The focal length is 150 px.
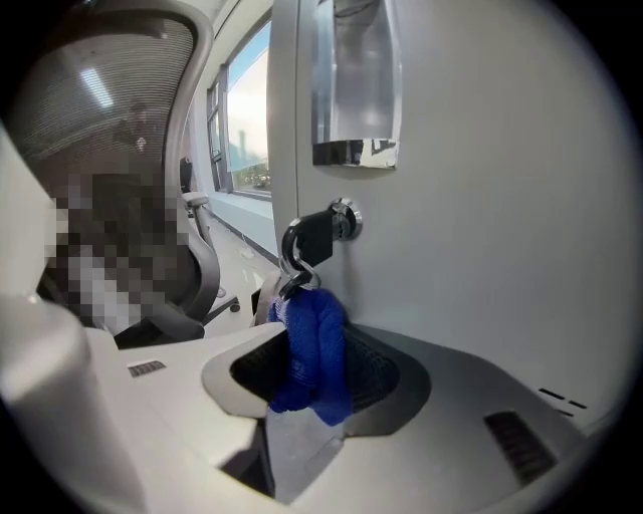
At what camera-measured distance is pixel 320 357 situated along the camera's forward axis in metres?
0.08

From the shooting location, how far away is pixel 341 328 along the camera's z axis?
0.09m

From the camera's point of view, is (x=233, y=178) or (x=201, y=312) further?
(x=233, y=178)

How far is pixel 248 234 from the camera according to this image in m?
1.40

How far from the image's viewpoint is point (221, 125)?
174.1 centimetres

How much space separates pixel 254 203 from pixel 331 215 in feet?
5.41

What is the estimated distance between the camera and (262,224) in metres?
1.12

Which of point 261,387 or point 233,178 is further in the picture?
point 233,178

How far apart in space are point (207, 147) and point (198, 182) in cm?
80.7

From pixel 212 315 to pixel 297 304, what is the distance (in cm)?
73.8

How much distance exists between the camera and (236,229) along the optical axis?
5.394 feet

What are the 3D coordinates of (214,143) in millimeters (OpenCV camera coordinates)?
(-2080, -2154, 2206)

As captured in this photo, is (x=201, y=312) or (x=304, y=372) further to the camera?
(x=201, y=312)

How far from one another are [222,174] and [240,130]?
4.010 ft

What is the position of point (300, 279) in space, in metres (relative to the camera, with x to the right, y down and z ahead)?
(-0.011, 0.014, 0.081)

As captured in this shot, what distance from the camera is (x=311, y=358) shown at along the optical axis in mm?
81

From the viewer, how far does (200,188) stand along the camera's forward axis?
9.061 feet

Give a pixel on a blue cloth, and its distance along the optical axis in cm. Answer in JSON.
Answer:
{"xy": [309, 354], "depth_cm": 8.1}

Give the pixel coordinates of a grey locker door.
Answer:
(483, 232)
